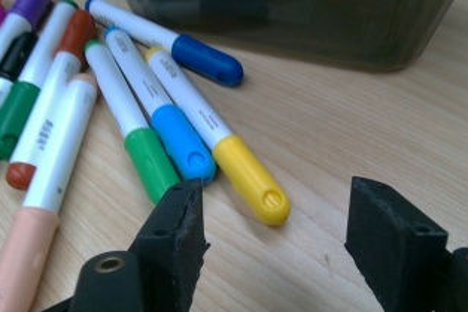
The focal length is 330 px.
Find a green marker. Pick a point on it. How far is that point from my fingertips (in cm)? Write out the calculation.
Where the fingertips would meet: pixel (275, 198), depth ≈ 11.2 cm
Green marker: pixel (143, 145), depth ≈ 15.5 cm
Ahead = object depth − fingertip depth = 15.5 − 11.2 = 4.3 cm
Right of the fingertips ≈ -6.0 cm
Down from the fingertips ≈ -2.3 cm
Total distance = √(ahead² + right² + down²) = √(4.3² + (-6.0)² + (-2.3)²) = 7.7 cm
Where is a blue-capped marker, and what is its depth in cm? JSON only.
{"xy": [181, 139], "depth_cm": 15.6}
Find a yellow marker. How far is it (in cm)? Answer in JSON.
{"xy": [255, 184], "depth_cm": 14.3}
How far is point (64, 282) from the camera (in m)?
0.139
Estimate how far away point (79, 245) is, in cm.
14.7
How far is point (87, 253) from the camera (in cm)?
14.5
